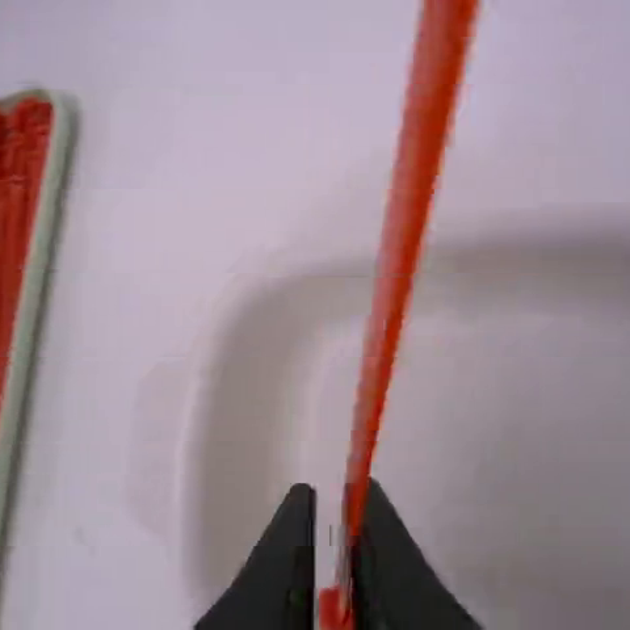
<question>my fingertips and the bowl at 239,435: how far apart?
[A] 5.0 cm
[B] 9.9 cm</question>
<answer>[B]</answer>
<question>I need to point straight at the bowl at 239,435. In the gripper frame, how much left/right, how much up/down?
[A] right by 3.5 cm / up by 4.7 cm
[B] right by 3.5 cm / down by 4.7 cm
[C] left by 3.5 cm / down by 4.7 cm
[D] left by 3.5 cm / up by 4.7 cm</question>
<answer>[C]</answer>
